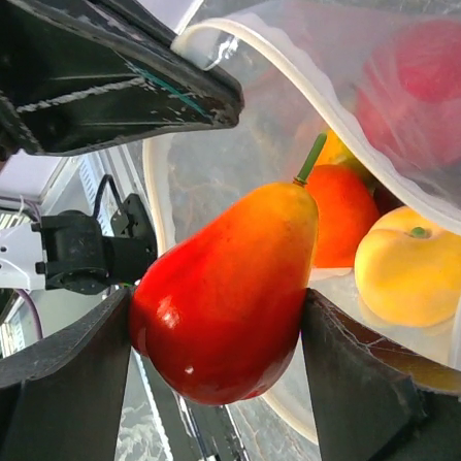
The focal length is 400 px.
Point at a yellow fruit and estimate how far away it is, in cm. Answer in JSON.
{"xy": [414, 267], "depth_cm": 19.6}
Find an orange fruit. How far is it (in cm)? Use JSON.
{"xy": [344, 203], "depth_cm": 25.8}
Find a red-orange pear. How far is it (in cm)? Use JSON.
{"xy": [215, 317], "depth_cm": 11.4}
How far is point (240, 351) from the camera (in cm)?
11.5
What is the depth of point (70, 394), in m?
0.08
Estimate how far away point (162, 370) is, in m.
0.12
